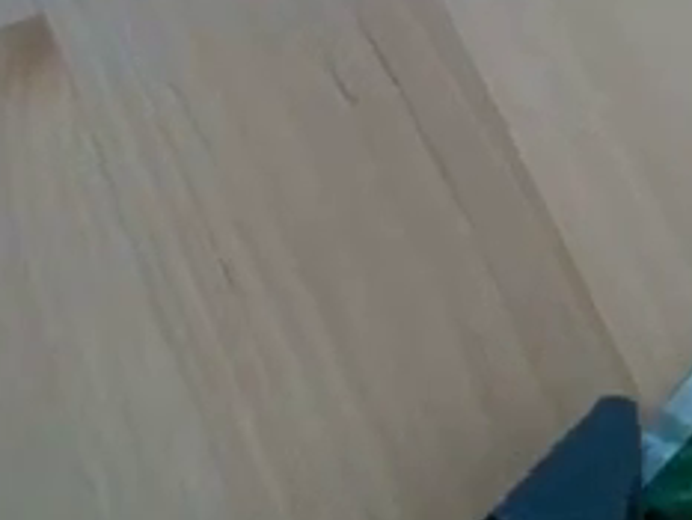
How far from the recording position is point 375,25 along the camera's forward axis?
97mm

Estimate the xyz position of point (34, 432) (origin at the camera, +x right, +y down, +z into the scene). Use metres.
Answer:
(-0.027, 0.015, 0.092)

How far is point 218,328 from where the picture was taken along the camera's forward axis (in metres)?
0.09

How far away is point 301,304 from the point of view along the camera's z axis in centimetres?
9.1

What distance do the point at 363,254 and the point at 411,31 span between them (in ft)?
0.08

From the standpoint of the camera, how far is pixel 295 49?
0.320 ft

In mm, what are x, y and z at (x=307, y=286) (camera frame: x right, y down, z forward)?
(-3, 2, 92)

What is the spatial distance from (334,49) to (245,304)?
0.03 m

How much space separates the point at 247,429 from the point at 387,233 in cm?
2.2

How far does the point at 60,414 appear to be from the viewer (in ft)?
0.30

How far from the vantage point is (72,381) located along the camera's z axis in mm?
93

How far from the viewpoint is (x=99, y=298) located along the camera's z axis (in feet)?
0.31

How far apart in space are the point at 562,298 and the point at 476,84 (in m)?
0.02

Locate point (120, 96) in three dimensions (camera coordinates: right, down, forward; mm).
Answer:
(-21, -16, 99)

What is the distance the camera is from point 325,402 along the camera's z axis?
89 millimetres

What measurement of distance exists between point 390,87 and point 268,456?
3.7 centimetres

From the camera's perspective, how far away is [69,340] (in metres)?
0.09

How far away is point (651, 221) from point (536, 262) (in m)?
0.01
